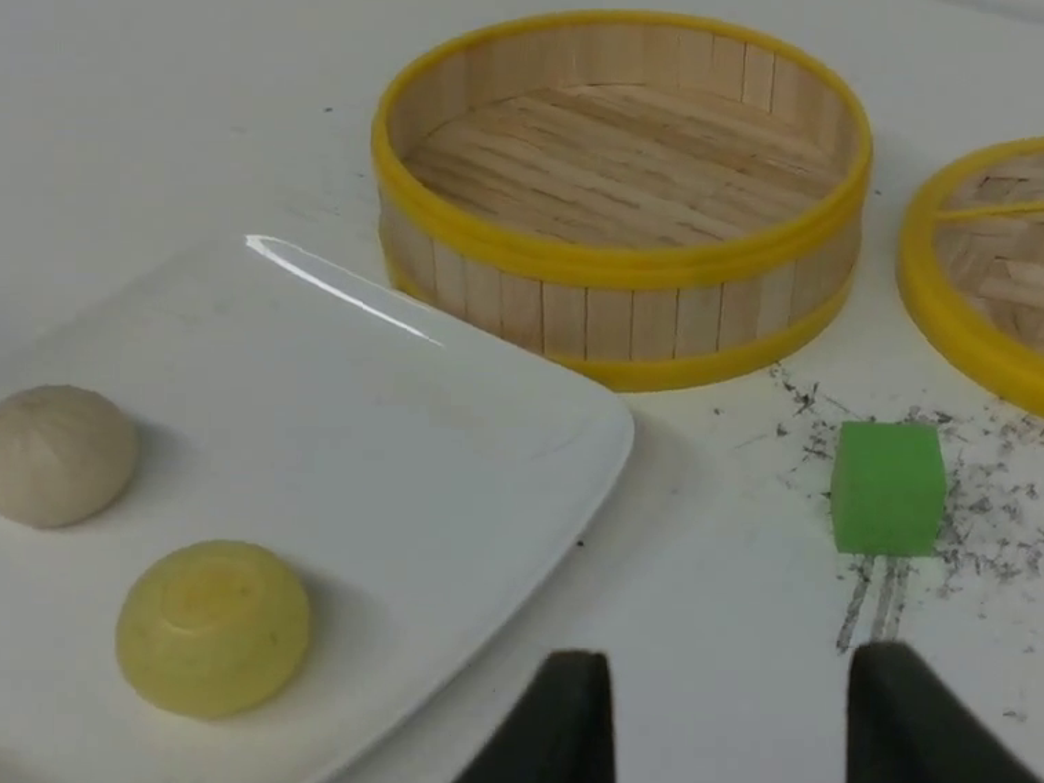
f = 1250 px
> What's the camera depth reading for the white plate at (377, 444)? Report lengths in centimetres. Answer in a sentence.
The camera is 44.2cm from the white plate at (377, 444).
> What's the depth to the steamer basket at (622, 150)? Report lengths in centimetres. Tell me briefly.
Looks like 53.6cm.
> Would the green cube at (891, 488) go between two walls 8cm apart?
yes
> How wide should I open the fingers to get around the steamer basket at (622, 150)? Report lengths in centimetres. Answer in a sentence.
I'd estimate 18.1cm.
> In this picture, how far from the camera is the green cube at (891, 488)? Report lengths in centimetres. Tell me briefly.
Roughly 39.4cm from the viewpoint.
